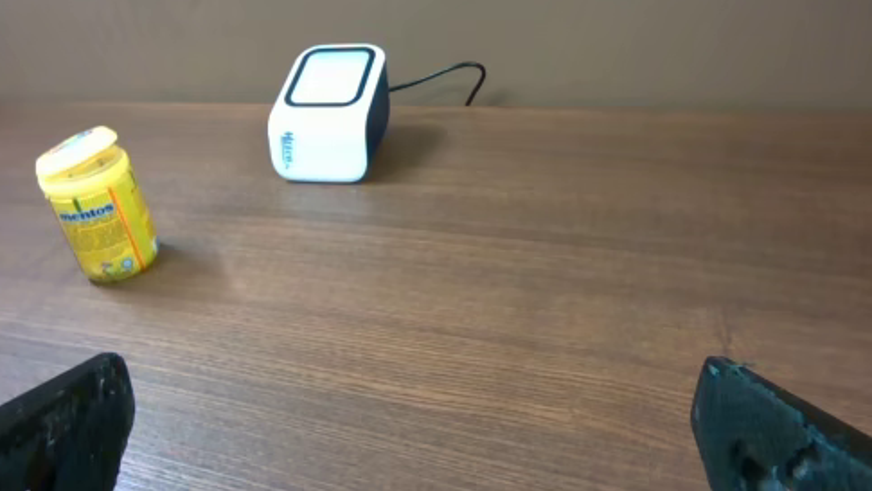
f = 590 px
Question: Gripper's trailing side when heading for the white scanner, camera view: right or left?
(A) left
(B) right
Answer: B

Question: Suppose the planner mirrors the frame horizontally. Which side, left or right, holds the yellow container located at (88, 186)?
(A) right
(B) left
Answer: A

